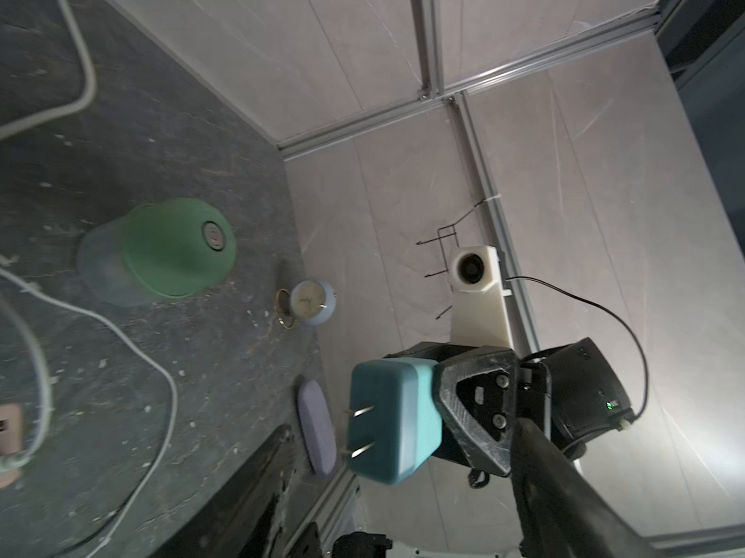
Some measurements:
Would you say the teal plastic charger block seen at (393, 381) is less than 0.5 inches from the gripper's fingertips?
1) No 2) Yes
1)
